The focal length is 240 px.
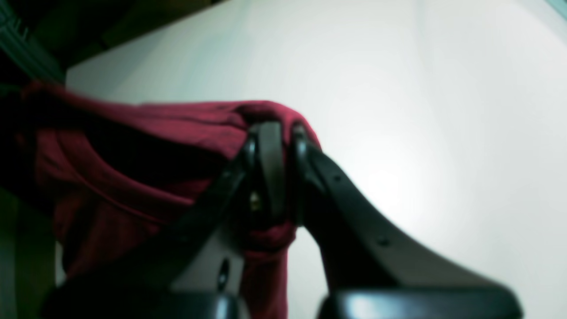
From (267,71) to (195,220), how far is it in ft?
0.986

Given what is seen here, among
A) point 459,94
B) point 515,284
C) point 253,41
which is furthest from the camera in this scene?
point 253,41

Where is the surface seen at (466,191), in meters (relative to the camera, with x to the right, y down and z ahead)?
(0.161, 0.028, 0.213)

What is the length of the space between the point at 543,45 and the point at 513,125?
0.415ft

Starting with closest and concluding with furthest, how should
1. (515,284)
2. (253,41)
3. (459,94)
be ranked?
1. (515,284)
2. (459,94)
3. (253,41)

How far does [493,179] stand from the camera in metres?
0.213

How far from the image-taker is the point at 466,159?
0.227 metres

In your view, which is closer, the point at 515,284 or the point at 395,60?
the point at 515,284

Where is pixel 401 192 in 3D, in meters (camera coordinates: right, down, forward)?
(0.107, 0.030, 0.222)

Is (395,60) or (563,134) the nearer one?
(563,134)

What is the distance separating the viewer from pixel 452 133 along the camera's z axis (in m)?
0.242

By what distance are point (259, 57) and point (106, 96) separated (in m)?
0.241

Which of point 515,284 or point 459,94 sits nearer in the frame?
point 515,284

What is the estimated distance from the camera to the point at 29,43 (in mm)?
610

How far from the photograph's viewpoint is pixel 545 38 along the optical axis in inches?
10.85

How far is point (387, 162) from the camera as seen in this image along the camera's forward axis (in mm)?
239

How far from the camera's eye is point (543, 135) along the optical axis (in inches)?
8.76

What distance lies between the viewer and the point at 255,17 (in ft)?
1.309

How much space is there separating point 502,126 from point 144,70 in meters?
0.473

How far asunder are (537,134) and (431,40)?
161mm

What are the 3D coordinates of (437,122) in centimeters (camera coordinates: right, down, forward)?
(15.9, -3.9, 25.2)

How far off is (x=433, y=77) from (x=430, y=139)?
0.088m

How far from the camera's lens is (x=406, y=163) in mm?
235
